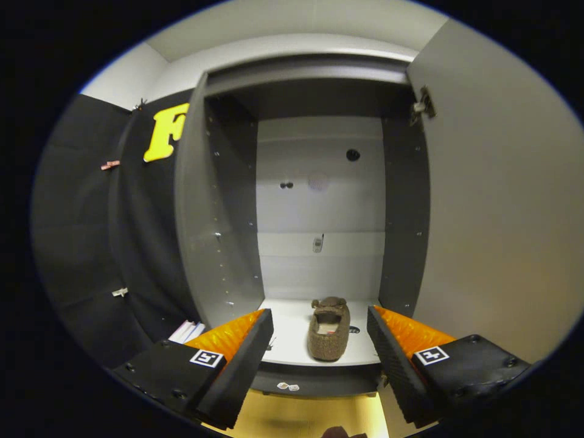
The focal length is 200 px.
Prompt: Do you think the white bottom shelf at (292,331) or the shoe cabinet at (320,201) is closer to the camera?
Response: the white bottom shelf

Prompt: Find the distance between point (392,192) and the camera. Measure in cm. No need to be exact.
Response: approximately 41 centimeters

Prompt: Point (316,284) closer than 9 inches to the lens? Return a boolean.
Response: false

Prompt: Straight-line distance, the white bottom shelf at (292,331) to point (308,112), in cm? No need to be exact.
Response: approximately 60 centimeters

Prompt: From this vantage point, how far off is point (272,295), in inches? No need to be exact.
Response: approximately 22 inches

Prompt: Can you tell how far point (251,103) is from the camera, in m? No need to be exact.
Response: approximately 0.37 meters

